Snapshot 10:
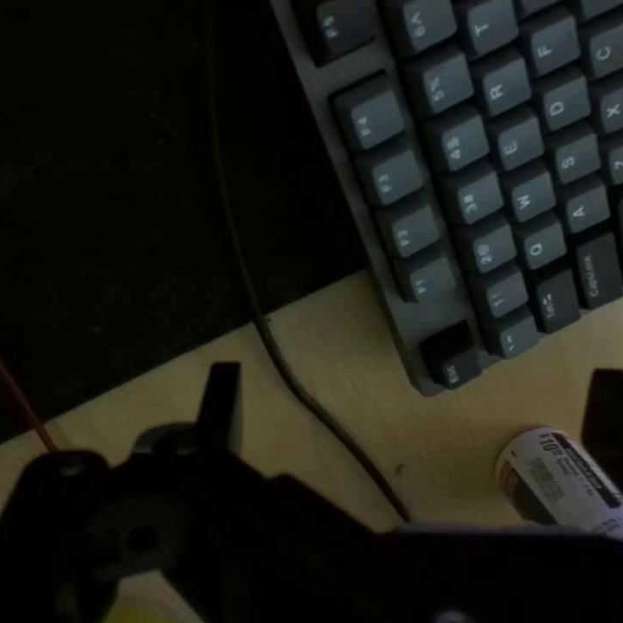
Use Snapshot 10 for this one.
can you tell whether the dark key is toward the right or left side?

right

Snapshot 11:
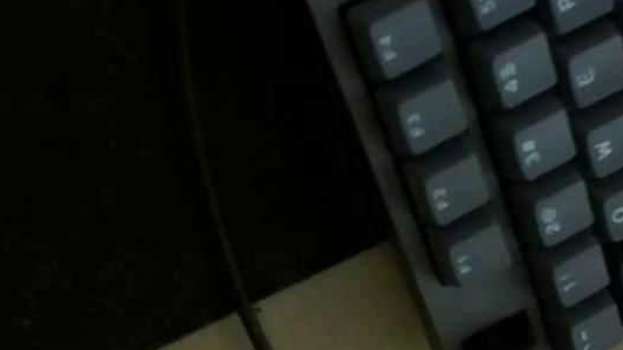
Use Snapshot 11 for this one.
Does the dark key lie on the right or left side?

right

